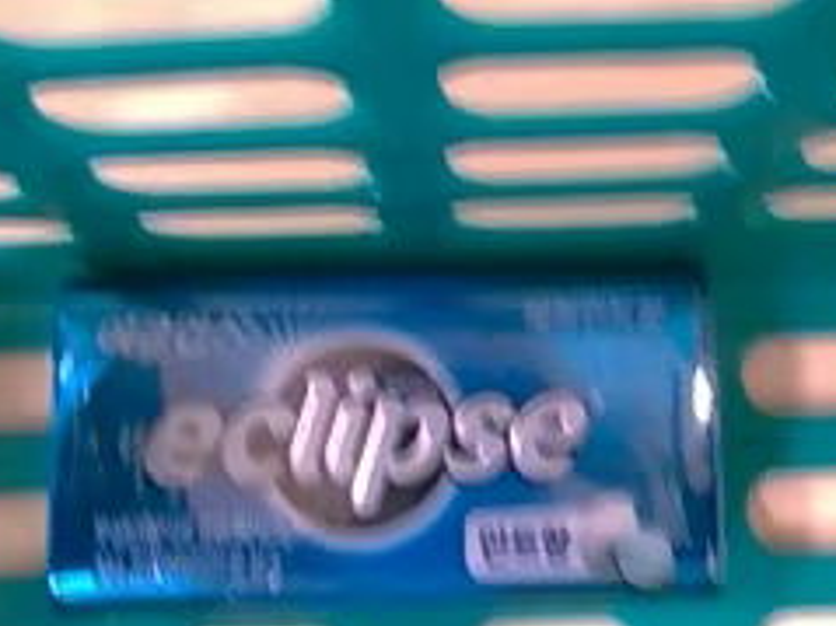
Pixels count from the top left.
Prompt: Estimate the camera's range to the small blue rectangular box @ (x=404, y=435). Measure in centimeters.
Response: 15.6 centimeters, roughly.

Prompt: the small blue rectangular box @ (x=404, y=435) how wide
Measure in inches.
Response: It's about 1.4 inches across.

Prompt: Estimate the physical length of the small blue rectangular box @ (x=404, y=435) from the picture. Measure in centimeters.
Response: It measures roughly 7.5 centimeters.

